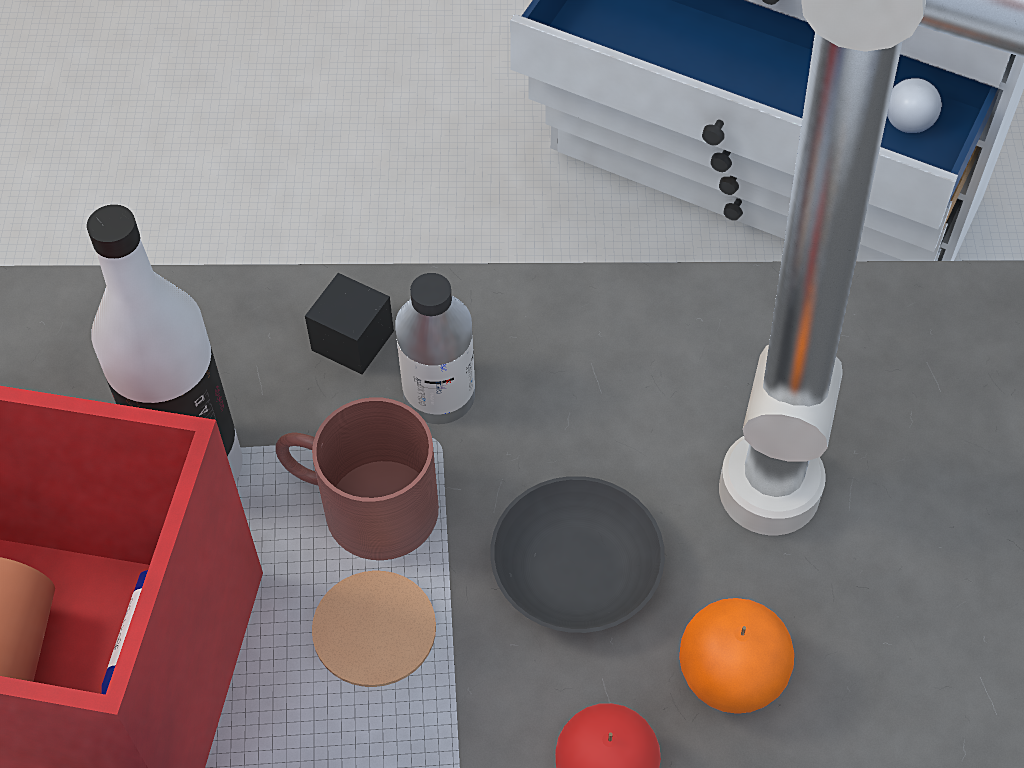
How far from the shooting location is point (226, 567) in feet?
3.608

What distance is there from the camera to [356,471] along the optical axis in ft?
4.093

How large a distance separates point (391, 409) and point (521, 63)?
96.5 cm

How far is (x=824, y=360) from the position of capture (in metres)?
1.052

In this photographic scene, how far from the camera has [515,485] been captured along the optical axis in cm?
124.6

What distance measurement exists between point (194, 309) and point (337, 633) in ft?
0.857

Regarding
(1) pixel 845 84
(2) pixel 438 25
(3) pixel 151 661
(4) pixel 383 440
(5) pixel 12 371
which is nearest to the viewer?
(1) pixel 845 84

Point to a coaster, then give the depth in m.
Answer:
[374, 628], 1.176 m

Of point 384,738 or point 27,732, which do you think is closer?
point 27,732

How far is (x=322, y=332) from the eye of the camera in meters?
1.281

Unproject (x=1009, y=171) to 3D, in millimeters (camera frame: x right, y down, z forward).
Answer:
(740, -316, 2387)

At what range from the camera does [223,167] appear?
2.401m

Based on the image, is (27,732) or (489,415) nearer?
(27,732)

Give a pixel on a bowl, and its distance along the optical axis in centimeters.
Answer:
(577, 554), 120.9 centimeters

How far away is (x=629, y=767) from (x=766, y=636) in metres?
0.132

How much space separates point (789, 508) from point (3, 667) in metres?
0.569

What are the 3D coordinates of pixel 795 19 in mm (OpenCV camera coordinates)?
(362, -466, 2051)

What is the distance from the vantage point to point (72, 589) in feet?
3.923

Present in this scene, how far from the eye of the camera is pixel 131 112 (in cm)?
246.2
